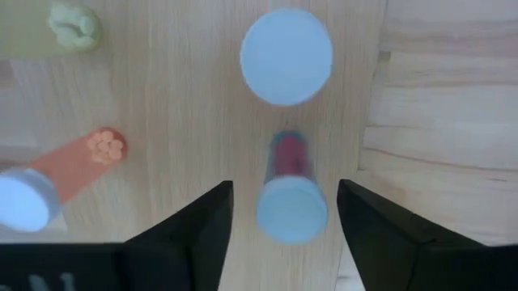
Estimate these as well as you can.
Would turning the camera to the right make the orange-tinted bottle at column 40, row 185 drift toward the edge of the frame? yes
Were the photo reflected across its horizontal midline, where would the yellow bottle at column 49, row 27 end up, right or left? left
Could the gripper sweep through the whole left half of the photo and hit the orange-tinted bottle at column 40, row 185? yes
